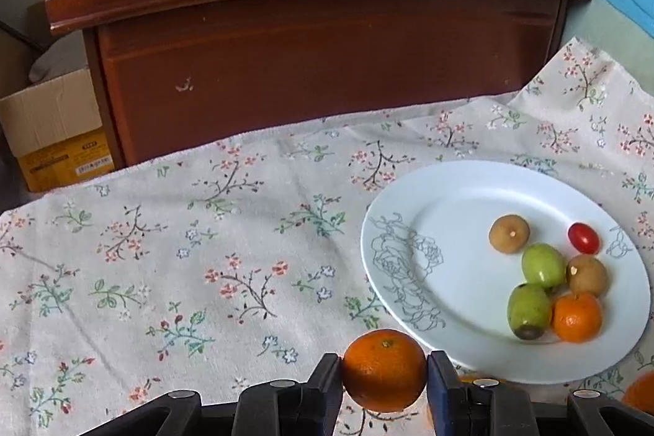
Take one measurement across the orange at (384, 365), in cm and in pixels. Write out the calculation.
True size ≈ 2.8 cm
Opposite edges: (384, 329), (384, 413)
Apparent size = 413 - 329 = 84 px
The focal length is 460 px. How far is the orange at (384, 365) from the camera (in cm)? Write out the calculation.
Distance = focal length · true size / apparent size = 460 · 2.8 / 84 = 15.3 cm
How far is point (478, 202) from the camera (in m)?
0.355
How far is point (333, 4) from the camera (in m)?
0.328
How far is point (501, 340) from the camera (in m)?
0.262
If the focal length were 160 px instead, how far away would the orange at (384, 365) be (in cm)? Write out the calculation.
Distance = focal length · true size / apparent size = 160 · 2.8 / 84 = 5.3 cm
